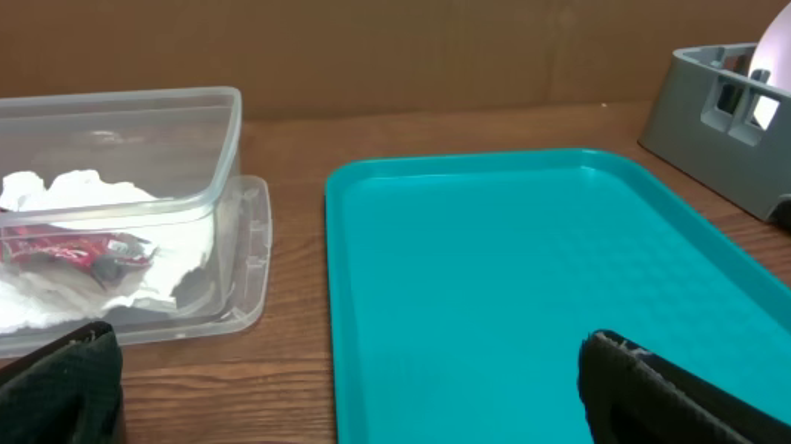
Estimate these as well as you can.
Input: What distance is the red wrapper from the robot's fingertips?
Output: Something like 232 mm.
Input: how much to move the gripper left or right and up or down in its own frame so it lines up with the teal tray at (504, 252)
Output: Move the gripper 117 mm right and 144 mm down.
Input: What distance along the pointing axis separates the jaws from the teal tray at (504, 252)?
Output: Roughly 241 mm ahead of the tips.
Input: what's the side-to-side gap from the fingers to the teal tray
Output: Estimate: 117 mm right.
